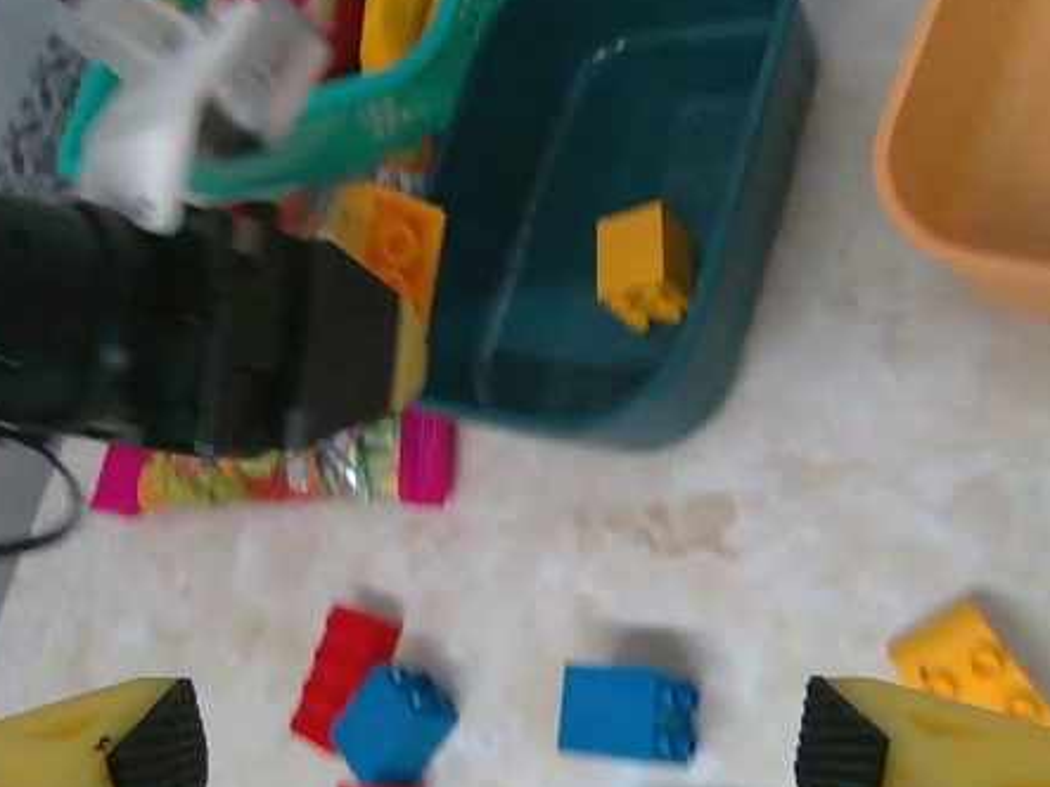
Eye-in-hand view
- Across the image, toward the yellow lego @ 643,242, which way does the blue brick @ 394,724 need to go? Left or right?
A. right
B. left
- A.
- Does the blue brick @ 394,724 span less than 2 centimetres in width?
A. Yes
B. No
- B.
- In screen terms, is the blue brick @ 394,724 up or down from the yellow lego @ 643,242?
A. up
B. down
- B.
